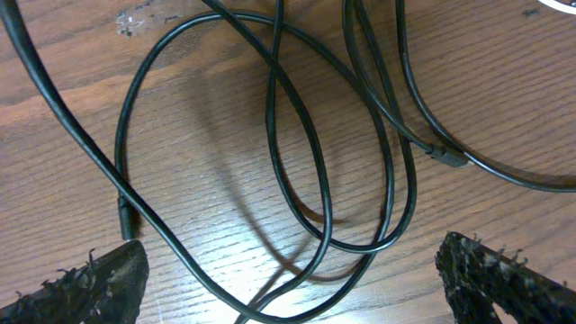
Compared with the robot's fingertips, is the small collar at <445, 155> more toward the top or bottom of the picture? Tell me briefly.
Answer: The small collar at <445, 155> is closer to the top edge than the robot's fingertips.
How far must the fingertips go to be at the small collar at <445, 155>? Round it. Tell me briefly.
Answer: Around 12 cm, I'd say.
